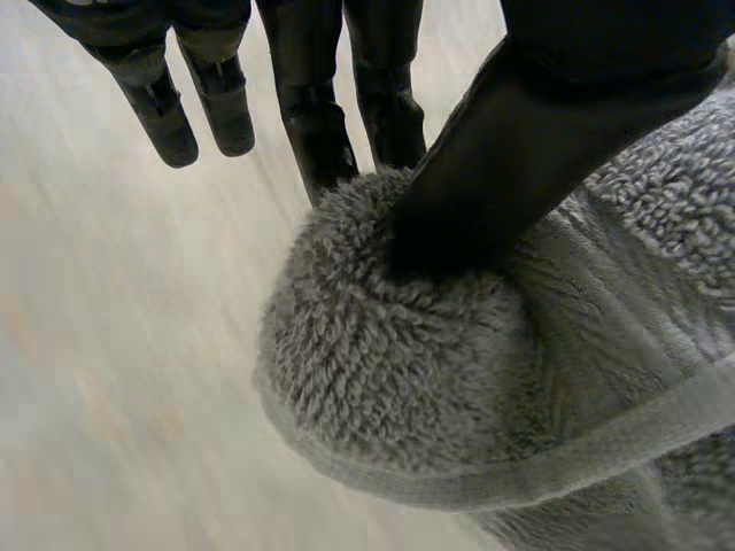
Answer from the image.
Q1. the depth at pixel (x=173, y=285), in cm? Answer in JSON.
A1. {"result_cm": 54.8}

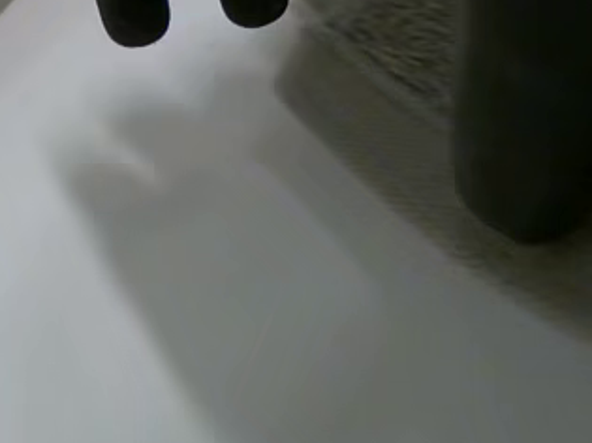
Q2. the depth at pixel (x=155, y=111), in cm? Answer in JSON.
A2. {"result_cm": 22.6}

